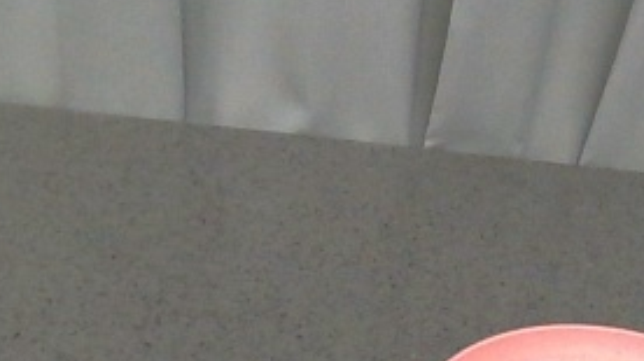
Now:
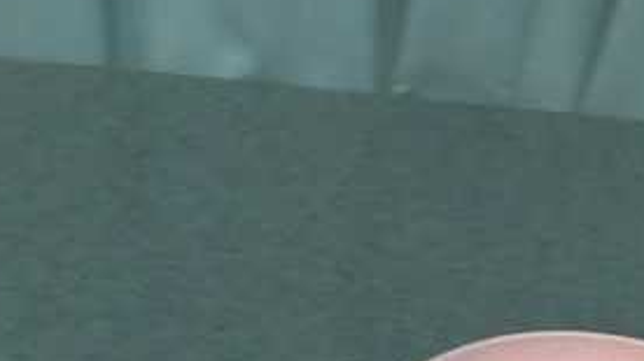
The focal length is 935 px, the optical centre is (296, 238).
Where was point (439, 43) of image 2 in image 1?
[463, 104]
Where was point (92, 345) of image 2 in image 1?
[201, 337]
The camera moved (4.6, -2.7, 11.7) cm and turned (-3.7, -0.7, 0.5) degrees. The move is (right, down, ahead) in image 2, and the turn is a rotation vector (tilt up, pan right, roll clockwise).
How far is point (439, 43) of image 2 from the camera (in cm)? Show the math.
Match in image 1: (463, 104)
Lens distortion: small
Without the rotation = (463, 104) rotated by (3.7, 0.7, -0.5) degrees = (475, 40)
Parallax in x = 475 - 439 = 36 px
Pixels from centre = 475 - 296 = 179 px
Depth = (focal length * move right - pixels from centre * move ahead) / parallax = (935 * 4.6 - 179 * 11.7) / 36 = (4301 - 2094.3) / 36 = 2206.7 / 36 = 61.3 cm
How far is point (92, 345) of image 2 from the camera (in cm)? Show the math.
Match in image 1: (201, 337)
Lens distortion: small
Without the rotation = (201, 337) rotated by (3.7, 0.7, -0.5) degrees = (214, 277)
Parallax in x = 214 - 92 = 122 px
Pixels from centre = 214 - 296 = -82 px
Depth = (focal length * move right - pixels from centre * move ahead) / parallax = (935 * 4.6 - (-82) * 11.7) / 122 = (4301 - (-959.4)) / 122 = 5260.4 / 122 = 43.1 cm
